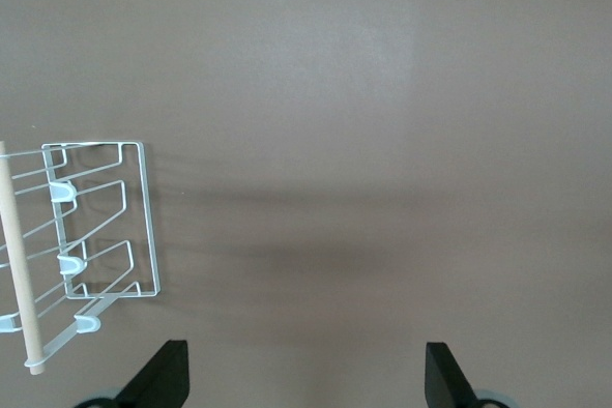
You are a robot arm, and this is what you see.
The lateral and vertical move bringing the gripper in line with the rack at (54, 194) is 0.283 m left and 0.042 m up.
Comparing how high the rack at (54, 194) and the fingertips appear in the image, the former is higher.
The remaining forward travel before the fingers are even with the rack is 0.255 m.
